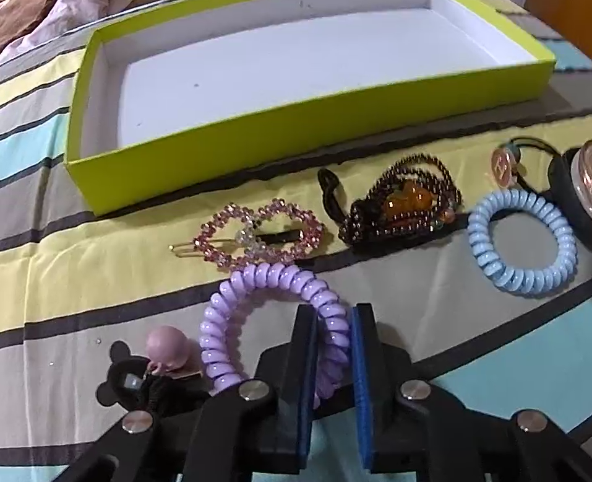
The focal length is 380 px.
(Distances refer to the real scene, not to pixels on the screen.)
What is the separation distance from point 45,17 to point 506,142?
725mm

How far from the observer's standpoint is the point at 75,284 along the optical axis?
0.142 meters

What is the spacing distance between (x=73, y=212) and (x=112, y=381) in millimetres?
94

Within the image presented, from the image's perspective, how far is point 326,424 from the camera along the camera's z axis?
11.2cm

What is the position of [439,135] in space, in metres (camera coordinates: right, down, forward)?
(0.074, -0.054, 0.181)

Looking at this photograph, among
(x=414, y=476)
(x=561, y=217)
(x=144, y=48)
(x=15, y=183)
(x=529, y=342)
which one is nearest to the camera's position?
(x=414, y=476)

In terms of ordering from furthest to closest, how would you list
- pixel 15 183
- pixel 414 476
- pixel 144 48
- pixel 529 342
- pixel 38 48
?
pixel 38 48 > pixel 144 48 > pixel 15 183 > pixel 529 342 > pixel 414 476

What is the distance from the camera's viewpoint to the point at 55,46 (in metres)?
0.275

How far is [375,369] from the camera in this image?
8.6 centimetres

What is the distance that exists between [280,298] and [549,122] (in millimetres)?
194

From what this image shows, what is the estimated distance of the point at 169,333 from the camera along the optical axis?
12.0 cm

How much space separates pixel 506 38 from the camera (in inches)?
8.22

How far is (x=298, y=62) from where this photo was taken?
218mm

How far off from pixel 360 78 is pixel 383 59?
3.1 cm

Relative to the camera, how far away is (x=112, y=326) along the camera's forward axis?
0.434 feet

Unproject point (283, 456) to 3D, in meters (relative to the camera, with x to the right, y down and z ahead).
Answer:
(-0.003, 0.043, 0.067)

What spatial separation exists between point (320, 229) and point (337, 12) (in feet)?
0.681

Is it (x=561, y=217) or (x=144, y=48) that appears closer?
(x=561, y=217)

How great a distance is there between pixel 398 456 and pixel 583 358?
0.106m

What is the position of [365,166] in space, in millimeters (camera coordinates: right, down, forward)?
(32, -34, 171)

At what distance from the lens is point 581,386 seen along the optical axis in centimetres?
10.8

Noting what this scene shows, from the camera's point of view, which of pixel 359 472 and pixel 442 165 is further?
pixel 442 165
